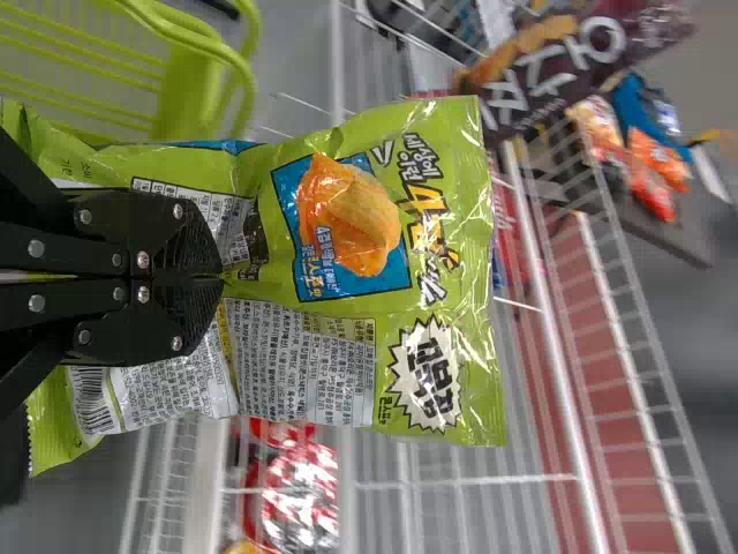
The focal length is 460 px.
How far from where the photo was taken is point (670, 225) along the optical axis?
133.5 cm

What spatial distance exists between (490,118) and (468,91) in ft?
0.15

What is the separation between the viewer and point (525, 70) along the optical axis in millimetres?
479

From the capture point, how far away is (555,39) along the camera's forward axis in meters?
0.46

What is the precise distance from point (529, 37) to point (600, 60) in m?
0.08

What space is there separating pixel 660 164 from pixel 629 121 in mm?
194

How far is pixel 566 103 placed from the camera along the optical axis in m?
0.48

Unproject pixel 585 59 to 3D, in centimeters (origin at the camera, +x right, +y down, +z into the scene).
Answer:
(21.0, -21.4, 44.8)

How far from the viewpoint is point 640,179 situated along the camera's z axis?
1243 mm

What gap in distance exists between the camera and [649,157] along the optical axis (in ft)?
4.42

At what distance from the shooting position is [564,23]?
1.483ft

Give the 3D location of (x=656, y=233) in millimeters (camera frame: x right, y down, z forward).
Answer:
(790, -114, 1261)

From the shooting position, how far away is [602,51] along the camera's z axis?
440 millimetres

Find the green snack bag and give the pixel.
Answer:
(346, 271)
